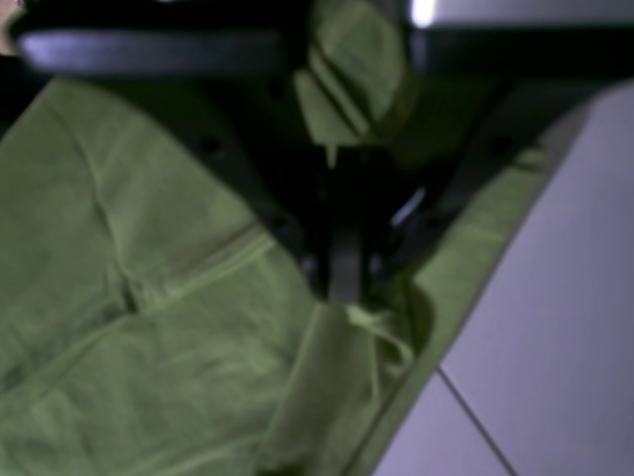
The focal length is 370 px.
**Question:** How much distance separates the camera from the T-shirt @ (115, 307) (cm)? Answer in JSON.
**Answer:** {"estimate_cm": 17.3}

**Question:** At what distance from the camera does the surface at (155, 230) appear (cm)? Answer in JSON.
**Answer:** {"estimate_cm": 16.7}

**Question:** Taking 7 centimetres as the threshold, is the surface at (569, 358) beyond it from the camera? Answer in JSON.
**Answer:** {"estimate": true}

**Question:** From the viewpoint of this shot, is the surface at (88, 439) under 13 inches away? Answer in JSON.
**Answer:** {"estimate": true}

